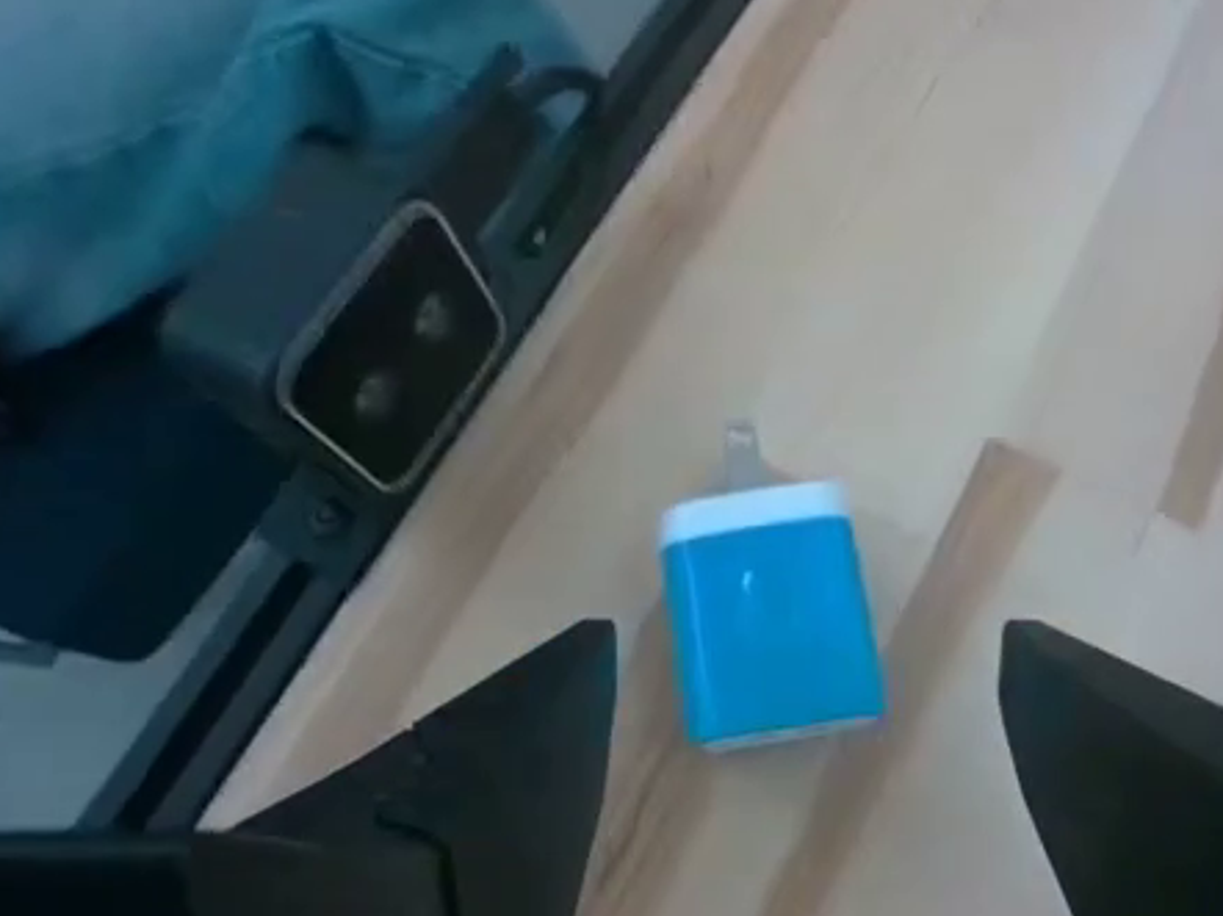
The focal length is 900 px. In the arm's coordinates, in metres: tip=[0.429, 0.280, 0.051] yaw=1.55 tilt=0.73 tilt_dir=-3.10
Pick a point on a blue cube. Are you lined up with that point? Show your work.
Blue cube: at (767, 601)
Spot straight below the gripper: (803, 691)
Offset right in the picture ≈ -0.005 m
Offset up in the picture ≈ 0.014 m
Picture right, in the arm's axes = (cos(yaw), sin(yaw)) = (cos(1.55), sin(1.55)) = (0.021, 1.000)
Picture up, in the arm's axes = (-sin(yaw), cos(yaw)) = (-1.000, 0.021)
Move = offset right × picture right + offset up × picture up = -0.005 × (0.021, 1.000) + 0.014 × (-1.000, 0.021) = (-0.014, -0.005) m
Goal = tip + move = (0.429, 0.280) + (-0.014, -0.005) = (0.415, 0.275) m
Distance to move = √((-0.014)² + (-0.005)²) = 0.015 m
Lined up (within 0.02 m)? 0.015 < 0.02, so yes
